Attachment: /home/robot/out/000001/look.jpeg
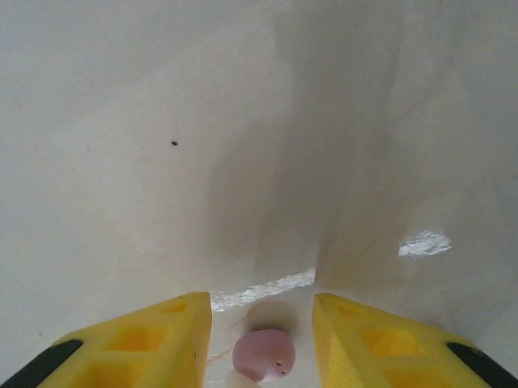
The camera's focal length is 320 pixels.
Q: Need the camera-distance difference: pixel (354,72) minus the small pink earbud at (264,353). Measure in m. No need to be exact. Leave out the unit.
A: -0.03
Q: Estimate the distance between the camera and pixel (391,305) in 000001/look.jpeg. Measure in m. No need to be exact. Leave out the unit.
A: 0.10
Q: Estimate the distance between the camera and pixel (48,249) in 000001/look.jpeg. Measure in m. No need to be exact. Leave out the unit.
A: 0.12
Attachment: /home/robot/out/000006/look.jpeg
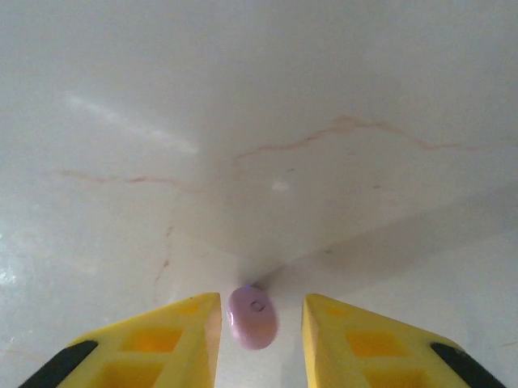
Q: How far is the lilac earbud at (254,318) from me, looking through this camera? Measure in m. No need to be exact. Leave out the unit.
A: 0.11
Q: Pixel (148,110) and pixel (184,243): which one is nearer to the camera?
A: pixel (148,110)
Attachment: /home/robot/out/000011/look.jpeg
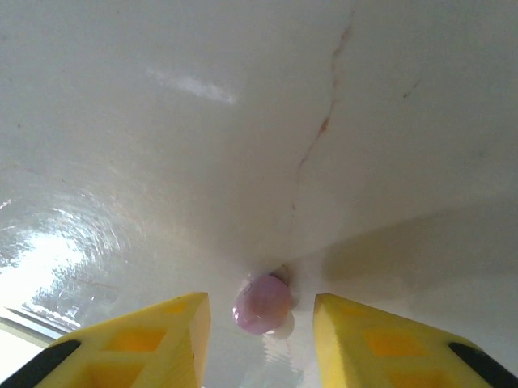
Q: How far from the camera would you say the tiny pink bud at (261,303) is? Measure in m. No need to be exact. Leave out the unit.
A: 0.10
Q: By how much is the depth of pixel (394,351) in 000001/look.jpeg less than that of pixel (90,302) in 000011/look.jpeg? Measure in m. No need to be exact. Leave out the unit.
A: 0.09
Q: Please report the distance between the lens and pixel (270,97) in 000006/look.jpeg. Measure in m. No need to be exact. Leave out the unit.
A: 0.07
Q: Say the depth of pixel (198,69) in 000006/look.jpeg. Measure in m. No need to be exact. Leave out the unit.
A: 0.07
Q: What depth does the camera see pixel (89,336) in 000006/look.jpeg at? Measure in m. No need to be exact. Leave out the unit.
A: 0.07
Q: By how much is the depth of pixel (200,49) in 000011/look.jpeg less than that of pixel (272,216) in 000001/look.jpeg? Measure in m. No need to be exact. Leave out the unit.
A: 0.03
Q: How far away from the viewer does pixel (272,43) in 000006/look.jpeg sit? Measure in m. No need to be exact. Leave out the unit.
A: 0.07
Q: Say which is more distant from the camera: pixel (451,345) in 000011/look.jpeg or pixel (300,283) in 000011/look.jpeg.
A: pixel (300,283) in 000011/look.jpeg
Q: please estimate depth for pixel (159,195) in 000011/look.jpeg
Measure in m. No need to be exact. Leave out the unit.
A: 0.09
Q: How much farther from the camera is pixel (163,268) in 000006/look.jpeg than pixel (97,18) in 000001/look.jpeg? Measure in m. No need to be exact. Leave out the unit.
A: 0.03
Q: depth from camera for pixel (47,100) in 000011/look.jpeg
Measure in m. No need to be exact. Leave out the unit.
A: 0.08
